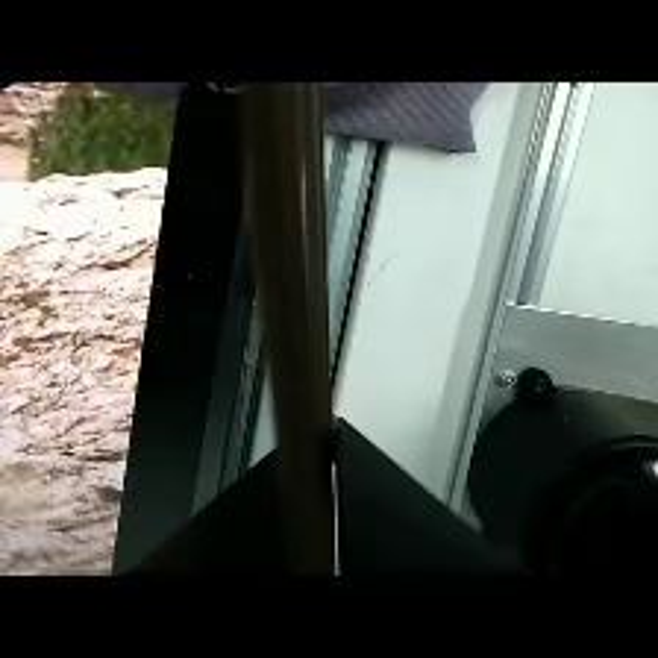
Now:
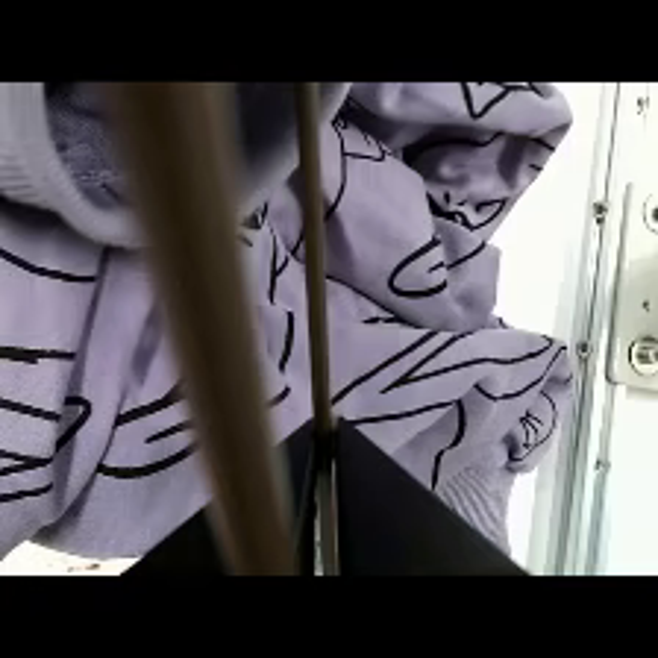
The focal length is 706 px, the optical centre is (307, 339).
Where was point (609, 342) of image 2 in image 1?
out of view
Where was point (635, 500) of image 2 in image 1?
[614, 117]
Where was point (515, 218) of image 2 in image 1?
out of view
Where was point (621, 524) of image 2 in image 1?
[595, 138]
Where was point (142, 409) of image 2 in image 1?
out of view
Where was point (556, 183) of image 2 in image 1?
out of view
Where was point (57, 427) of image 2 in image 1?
out of view
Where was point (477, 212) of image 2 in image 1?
out of view
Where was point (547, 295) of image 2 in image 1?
out of view
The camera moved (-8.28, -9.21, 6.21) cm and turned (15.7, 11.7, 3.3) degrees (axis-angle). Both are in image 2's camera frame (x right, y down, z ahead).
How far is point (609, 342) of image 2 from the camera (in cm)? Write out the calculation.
In image 1: out of view, so can't triangulate
Estimated depth ≈ 32.2 cm
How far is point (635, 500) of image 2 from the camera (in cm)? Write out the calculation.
In image 1: (614, 117)
Lens distortion: small
With the camera's turn undone = (614, 117) rotated by (-15.7, -11.7, -3.3) degrees = (438, 313)
Parallax in x = 438 - 635 = -197 px
Pixels from centre = 438 - 307 = 131 px
Depth = (focal length · move right - pixels from centre · move ahead) / parallax = (706 · (-8.28) - 131 · 6.21) / (-197) = (-5845.68 - 813.51) / (-197) = -6659.19 / (-197) = 33.8 cm
